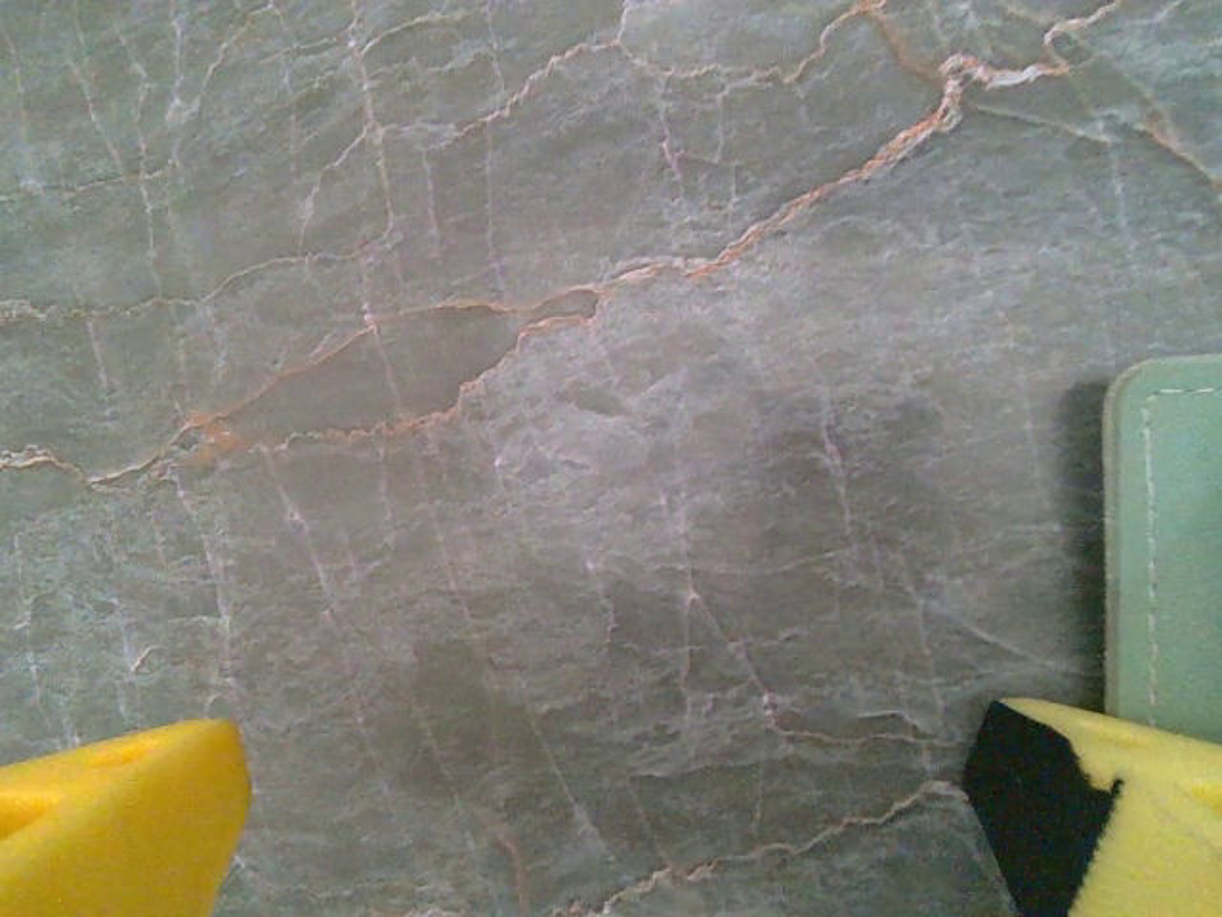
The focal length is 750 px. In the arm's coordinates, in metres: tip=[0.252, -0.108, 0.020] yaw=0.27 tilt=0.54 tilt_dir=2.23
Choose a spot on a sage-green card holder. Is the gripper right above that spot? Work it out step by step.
Sage-green card holder: pixel (1165, 405)
Going straight down, the gripper lands at: (632, 710)
Gap right in the picture ≈ 0.066 m
Gap up in the picture ≈ 0.040 m
Picture right, in the arm's axes = (cos(yaw), sin(yaw)) = (cos(0.27), sin(0.27)) = (0.964, 0.267)
Picture up, in the arm's axes = (-sin(yaw), cos(yaw)) = (-0.267, 0.964)
Move = gap right * picture right + gap up * picture up = 0.066 * (0.964, 0.267) + 0.040 * (-0.267, 0.964) = (0.053, 0.056) m
New position = tip + move = (0.252, -0.108) + (0.053, 0.056) = (0.305, -0.052) m
Length of the move = sqrt(0.053^2 + 0.056^2) = 0.077 m
Lined up (within 0.02 m)? 0.077 >= 0.02, so no
